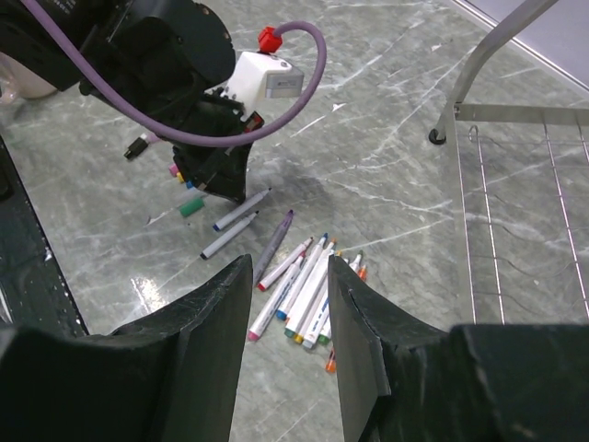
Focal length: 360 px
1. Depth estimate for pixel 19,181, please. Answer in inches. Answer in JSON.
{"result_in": 19.1}
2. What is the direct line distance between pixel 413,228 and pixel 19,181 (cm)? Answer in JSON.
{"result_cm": 52.2}
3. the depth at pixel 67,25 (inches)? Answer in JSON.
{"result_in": 9.5}
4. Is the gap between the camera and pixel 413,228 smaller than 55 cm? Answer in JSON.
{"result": true}
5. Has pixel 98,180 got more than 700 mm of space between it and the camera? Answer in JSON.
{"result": false}
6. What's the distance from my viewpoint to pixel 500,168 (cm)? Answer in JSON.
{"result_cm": 46.5}
